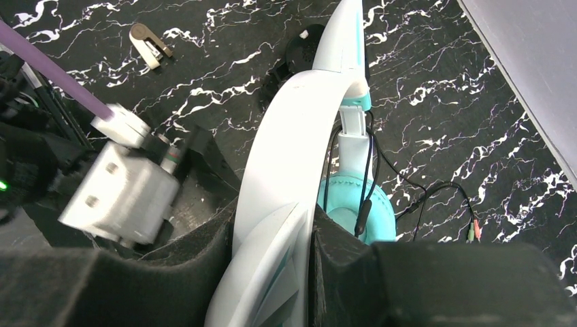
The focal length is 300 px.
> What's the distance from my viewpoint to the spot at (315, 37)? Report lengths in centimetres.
47.8 cm.
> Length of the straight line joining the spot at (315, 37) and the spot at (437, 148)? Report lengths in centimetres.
29.7 cm.
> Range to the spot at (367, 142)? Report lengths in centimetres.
22.1 cm.
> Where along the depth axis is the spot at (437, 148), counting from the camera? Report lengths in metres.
0.543 m.
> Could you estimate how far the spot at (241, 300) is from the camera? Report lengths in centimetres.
7.4 cm.
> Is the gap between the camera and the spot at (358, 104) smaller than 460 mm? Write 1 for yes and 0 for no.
1
